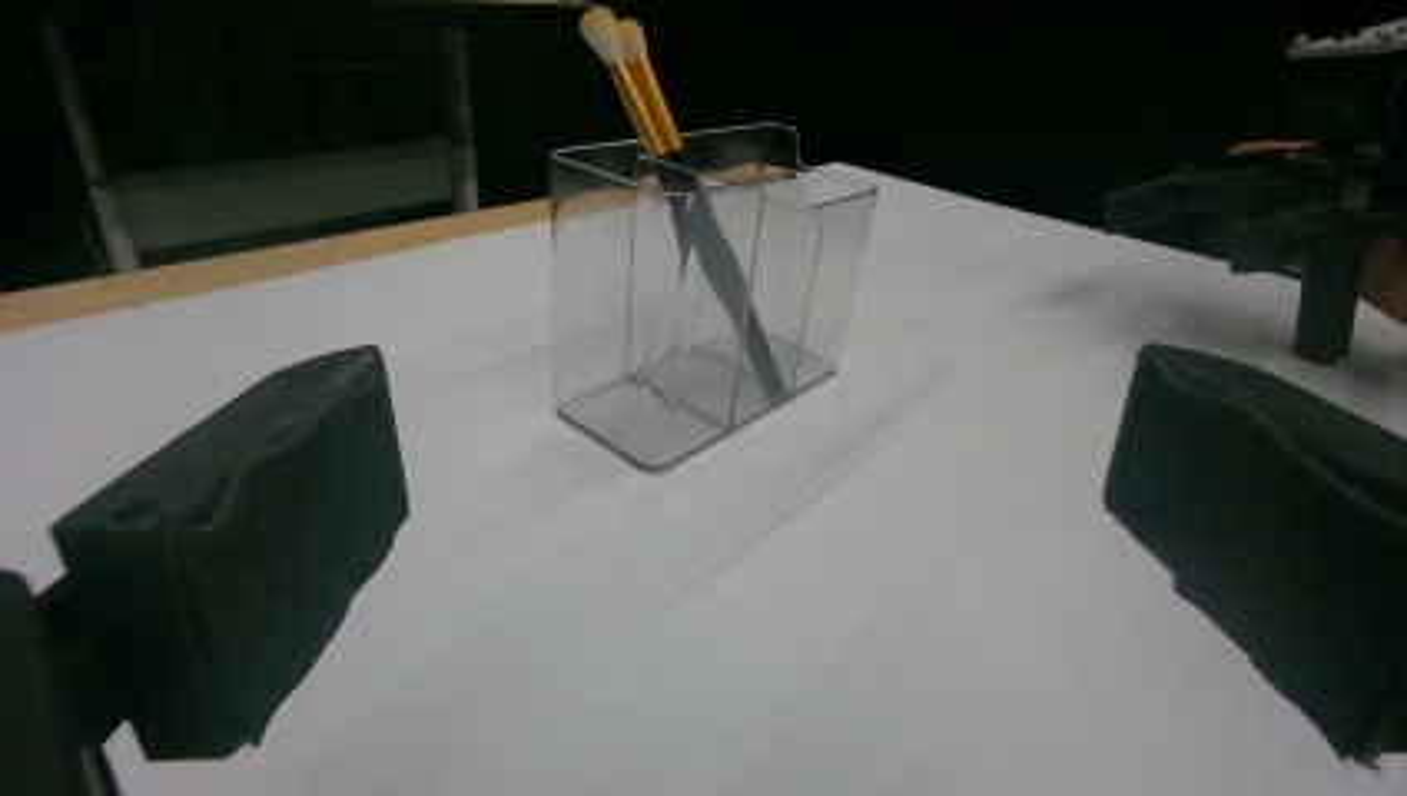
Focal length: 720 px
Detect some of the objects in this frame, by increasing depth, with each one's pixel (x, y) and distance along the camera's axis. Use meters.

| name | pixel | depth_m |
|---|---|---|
| clear plastic organizer | [701, 290] | 0.238 |
| makeup brush | [622, 48] | 0.244 |

